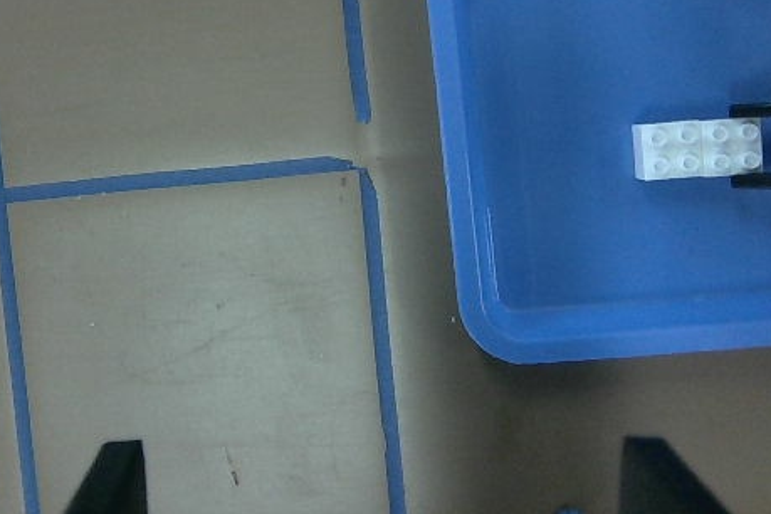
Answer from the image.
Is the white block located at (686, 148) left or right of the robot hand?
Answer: right
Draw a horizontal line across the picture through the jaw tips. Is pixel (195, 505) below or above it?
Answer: below
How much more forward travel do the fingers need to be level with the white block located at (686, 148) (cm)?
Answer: 28.3
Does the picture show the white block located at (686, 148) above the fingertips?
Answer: yes
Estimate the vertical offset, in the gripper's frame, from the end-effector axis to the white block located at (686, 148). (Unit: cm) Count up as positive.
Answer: 3.7
